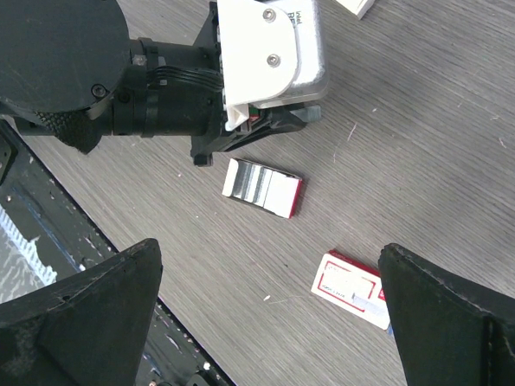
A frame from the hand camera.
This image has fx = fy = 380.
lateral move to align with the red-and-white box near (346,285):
2.3 in to the right.
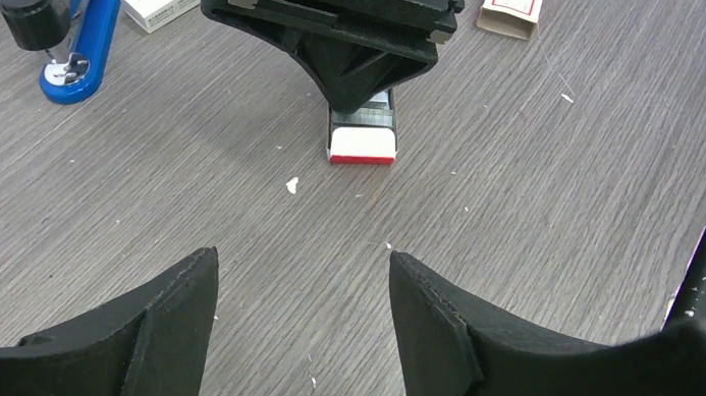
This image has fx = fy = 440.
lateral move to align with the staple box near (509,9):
5.4 in to the right.
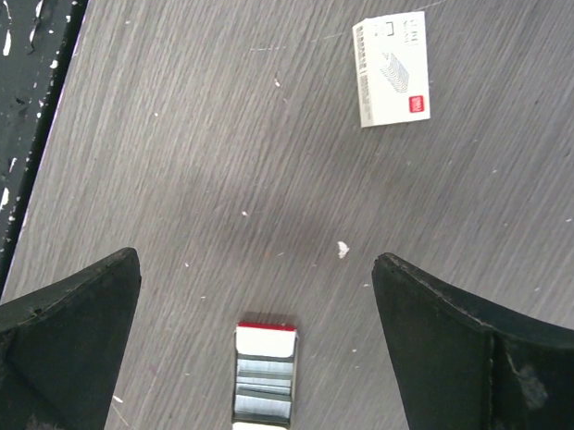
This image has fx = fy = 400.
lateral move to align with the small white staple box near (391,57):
2.7 in to the right.
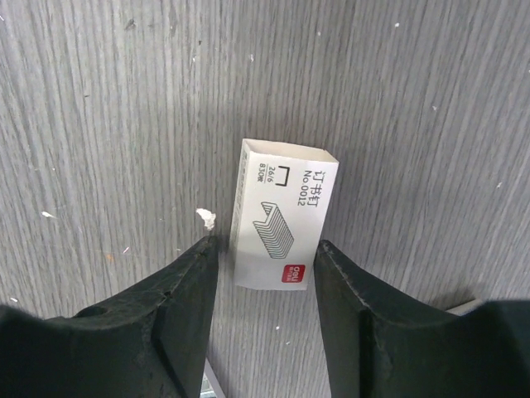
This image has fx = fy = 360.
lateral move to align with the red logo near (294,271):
0.5 in to the right.
